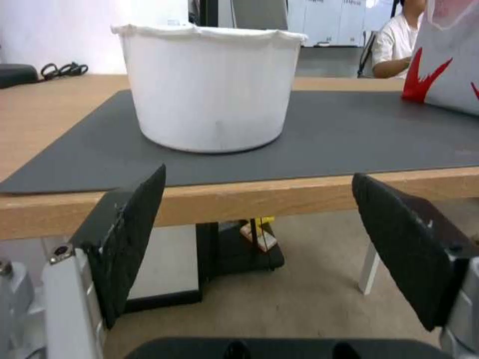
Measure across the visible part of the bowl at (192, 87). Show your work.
Physical size ≈ 18.6 cm
Edges: (130, 84), (289, 94)
Apparent size = √((289 − 130)² + (94 − 84)²) = 159 px
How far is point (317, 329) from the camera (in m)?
1.035
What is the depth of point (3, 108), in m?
0.403
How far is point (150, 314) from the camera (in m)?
1.070
